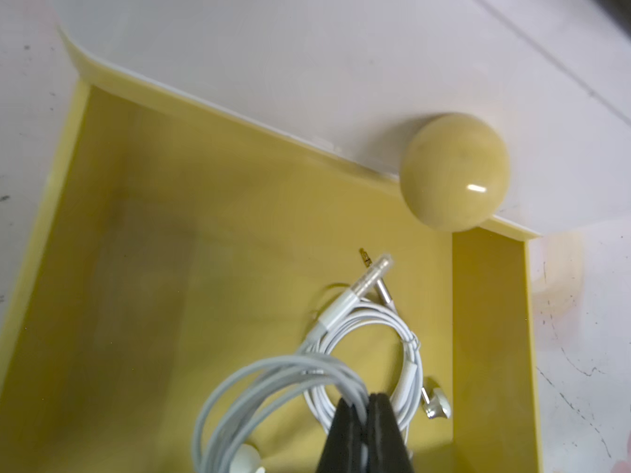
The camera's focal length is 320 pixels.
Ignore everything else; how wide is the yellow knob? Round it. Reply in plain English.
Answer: The yellow knob: about 3 cm.
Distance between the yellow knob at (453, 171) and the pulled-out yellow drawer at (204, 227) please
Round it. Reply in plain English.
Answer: My estimate is 12 cm.
